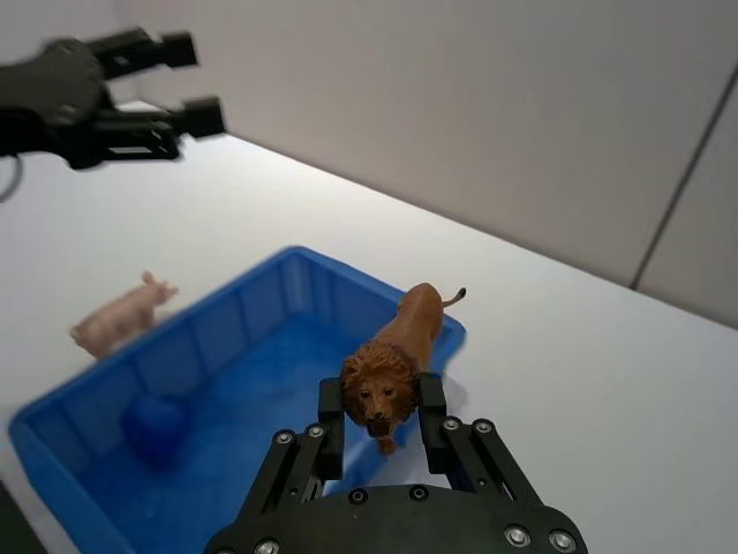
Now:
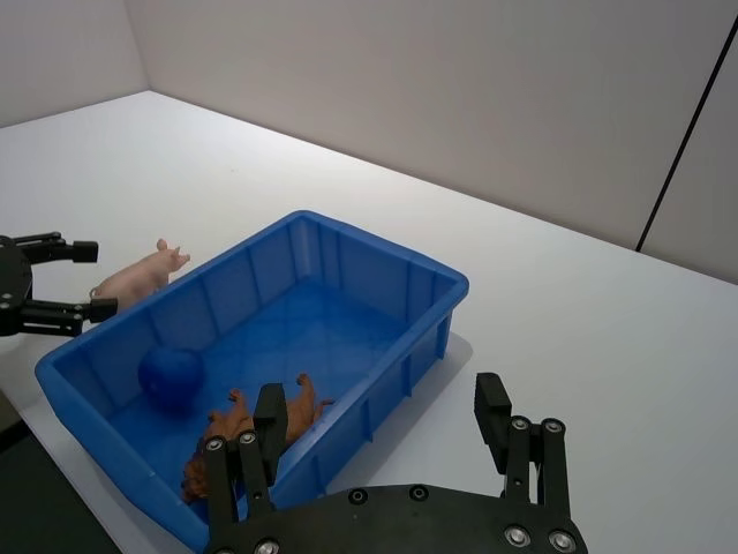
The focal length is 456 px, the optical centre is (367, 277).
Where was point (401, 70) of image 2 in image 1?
[399, 97]
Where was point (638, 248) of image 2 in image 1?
[633, 286]
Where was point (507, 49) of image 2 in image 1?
[508, 83]
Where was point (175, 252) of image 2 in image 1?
[163, 285]
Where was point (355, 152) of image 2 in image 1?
[349, 175]
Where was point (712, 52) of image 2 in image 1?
[713, 100]
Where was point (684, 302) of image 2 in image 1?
[681, 347]
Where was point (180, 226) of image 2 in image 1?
[168, 251]
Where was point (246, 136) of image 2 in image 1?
[238, 155]
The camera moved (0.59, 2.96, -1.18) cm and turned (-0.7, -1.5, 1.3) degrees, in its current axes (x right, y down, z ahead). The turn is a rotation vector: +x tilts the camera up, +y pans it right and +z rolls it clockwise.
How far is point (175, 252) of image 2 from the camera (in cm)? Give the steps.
Match in image 1: (163, 285)
Lens distortion: small
Corrected for the turn = (163, 285) rotated by (0.7, 1.5, -1.3) degrees = (177, 284)
Disparity in y = 284 − 252 = 32 px
Pixels from centre = 284 − 277 = 7 px
Depth = (focal length × move down − pixels from centre × move ahead) ÷ disparity = (456 × 2.96 − 7 × (-1.18)) ÷ 32 = (1349.76 − (-8.26)) ÷ 32 = 1358.02 ÷ 32 = 42.4 cm
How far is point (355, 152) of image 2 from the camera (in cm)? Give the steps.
Match in image 1: (349, 175)
Lens distortion: small
Corrected for the turn = (349, 175) rotated by (0.7, 1.5, -1.3) degrees = (359, 170)
Disparity in y = 170 − 152 = 18 px
Pixels from centre = 170 − 277 = -107 px
Depth = (focal length × move down − pixels from centre × move ahead) ÷ disparity = (456 × 2.96 − (-107) × (-1.18)) ÷ 18 = (1349.76 − 126.26) ÷ 18 = 1223.5 ÷ 18 = 68.0 cm
